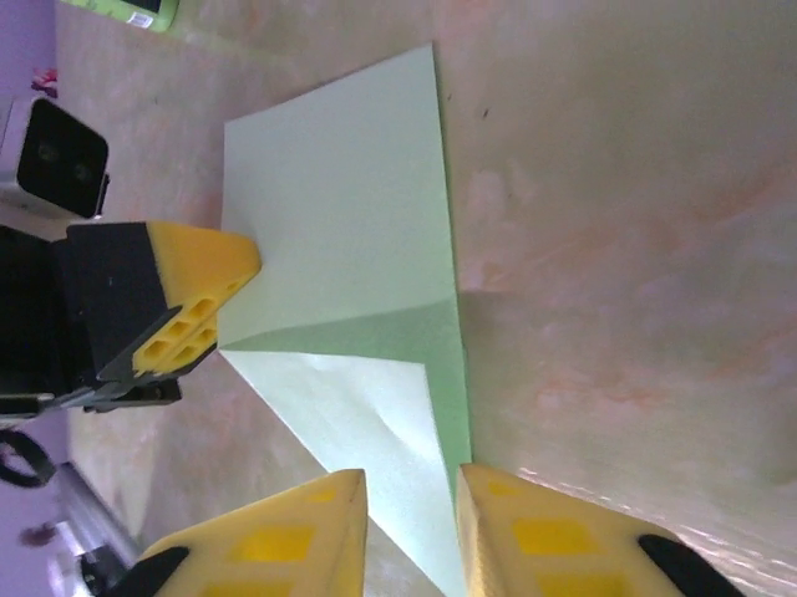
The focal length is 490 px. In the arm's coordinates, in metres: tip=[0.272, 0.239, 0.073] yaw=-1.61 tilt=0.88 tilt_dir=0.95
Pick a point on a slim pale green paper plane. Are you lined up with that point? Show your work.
Slim pale green paper plane: pixel (341, 335)
Where the gripper would land if lowered vertically: (569, 425)
Gap right in the image ≈ -0.082 m
Gap up in the image ≈ 0.024 m
Image right, in the arm's axes = (cos(yaw), sin(yaw)) = (cos(-1.61), sin(-1.61)) = (-0.039, -0.999)
Image up, in the arm's axes = (-sin(yaw), cos(yaw)) = (0.999, -0.039)
Move = gap right × image right + gap up × image up = -0.082 × (-0.039, -0.999) + 0.024 × (0.999, -0.039) = (0.027, 0.081) m
Goal = tip + move = (0.272, 0.239) + (0.027, 0.081) = (0.299, 0.320) m
Distance to move = √(0.027² + 0.081²) = 0.085 m
Lined up (within 0.02 m)? 0.085 ≥ 0.02, so no
